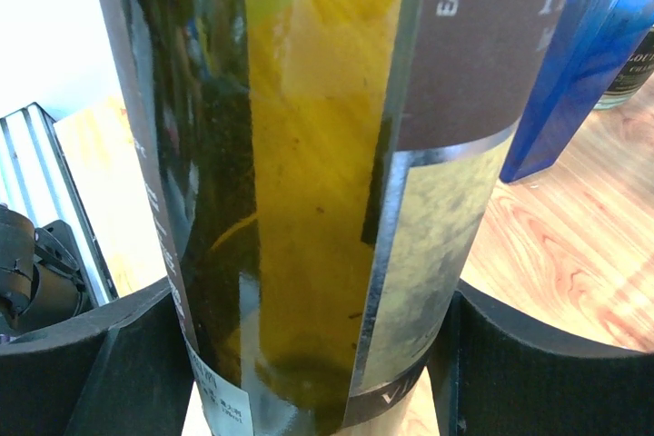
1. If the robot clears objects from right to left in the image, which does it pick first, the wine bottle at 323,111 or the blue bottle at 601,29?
The blue bottle.
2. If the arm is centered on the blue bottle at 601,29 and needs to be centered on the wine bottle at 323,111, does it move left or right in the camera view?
Left.
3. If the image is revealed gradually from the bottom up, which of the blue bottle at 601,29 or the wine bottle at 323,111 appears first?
The wine bottle.
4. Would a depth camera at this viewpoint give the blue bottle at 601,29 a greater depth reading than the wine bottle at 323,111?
Yes.
